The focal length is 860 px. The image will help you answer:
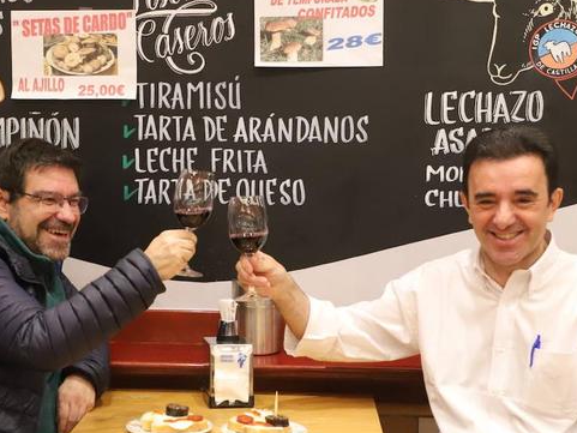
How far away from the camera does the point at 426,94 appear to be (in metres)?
2.76

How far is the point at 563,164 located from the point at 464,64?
44cm

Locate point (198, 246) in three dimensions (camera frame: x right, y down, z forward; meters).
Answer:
(-0.30, 0.10, 2.83)

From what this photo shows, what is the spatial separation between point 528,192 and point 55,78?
1.55m

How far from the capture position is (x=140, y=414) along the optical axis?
7.54 feet

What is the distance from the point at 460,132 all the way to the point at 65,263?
135 centimetres

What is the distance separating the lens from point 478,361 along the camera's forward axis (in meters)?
2.21

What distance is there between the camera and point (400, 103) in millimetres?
2763

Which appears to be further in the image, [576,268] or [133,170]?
[133,170]

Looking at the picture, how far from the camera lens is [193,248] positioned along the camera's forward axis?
2237 millimetres

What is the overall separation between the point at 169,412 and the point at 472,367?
779mm

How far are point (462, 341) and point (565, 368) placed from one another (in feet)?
0.87

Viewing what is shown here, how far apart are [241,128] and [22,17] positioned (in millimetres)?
800

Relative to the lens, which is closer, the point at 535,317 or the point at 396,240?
the point at 535,317

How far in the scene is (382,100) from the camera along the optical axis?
109 inches

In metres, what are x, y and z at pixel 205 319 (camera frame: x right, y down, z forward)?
(-0.27, 0.34, 2.82)

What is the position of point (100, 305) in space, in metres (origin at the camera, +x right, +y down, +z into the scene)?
(-0.45, 0.21, 2.05)

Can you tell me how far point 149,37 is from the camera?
9.17ft

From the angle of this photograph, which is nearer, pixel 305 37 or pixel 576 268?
pixel 576 268

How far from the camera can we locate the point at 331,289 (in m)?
2.80

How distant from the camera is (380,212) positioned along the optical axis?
9.12ft
